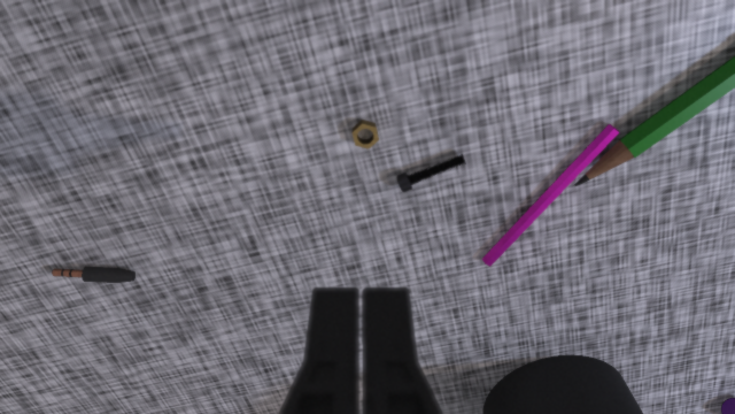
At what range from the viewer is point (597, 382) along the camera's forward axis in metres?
0.262

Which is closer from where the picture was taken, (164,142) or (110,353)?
(164,142)

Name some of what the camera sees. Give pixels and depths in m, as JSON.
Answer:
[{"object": "plug", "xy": [98, 274], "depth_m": 0.232}, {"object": "bolt", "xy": [424, 174], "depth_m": 0.212}, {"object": "pencil", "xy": [666, 120], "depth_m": 0.199}, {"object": "nut", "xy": [365, 142], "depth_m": 0.206}]

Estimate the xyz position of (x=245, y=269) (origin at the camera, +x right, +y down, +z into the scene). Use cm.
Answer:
(-5.7, 2.9, 24.0)

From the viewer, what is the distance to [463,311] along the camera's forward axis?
0.846 feet

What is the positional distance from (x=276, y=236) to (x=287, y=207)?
1.6cm

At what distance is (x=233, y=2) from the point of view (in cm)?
18.1

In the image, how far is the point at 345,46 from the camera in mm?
190

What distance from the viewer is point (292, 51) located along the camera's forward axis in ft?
0.623

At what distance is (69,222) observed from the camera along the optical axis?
0.224 m

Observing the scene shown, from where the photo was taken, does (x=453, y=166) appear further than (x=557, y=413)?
No

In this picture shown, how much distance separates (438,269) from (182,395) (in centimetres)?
15.8

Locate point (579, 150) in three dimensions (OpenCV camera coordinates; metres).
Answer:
(0.088, -0.024, 0.214)

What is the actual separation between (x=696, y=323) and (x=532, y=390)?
9.2cm

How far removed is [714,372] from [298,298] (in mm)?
235

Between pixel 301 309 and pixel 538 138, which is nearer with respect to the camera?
pixel 538 138

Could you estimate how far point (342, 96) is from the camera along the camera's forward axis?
7.85 inches

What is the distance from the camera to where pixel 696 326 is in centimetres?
26.8
